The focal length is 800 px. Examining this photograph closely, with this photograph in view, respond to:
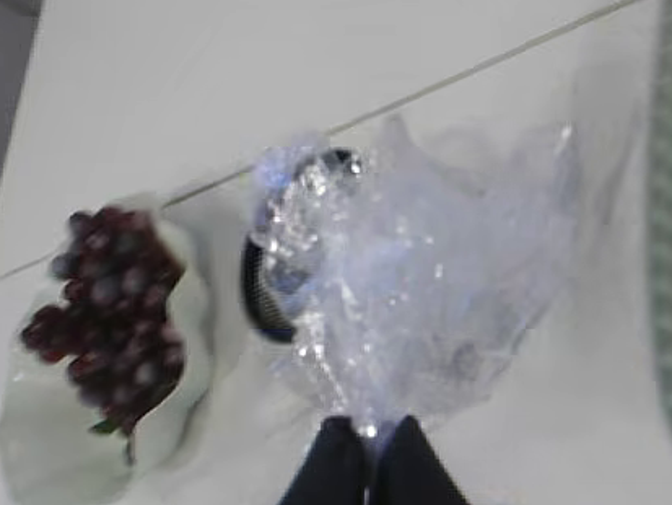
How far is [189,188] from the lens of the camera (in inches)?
24.79

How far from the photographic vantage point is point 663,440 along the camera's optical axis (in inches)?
11.82

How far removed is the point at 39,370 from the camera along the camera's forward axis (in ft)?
1.998

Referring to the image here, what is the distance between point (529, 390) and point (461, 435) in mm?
41

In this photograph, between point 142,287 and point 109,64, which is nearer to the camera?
point 142,287

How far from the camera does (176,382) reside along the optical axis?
0.520 m

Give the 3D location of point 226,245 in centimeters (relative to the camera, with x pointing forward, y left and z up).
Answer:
(56.5, 7.6, 0.5)

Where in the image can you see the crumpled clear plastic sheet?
(418, 272)

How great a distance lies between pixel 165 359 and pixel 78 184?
1.055ft

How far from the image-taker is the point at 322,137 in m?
0.526

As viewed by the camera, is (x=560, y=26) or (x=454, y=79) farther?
(x=454, y=79)

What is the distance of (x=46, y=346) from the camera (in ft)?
1.832

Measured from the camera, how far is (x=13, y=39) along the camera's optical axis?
1.427 m

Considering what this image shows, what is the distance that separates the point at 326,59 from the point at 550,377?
0.970ft

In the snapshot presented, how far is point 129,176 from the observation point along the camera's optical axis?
70.8 cm

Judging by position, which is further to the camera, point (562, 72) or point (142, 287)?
point (142, 287)

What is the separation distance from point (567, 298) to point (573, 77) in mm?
113

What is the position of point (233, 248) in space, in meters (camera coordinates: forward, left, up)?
(0.557, 0.071, 0.003)
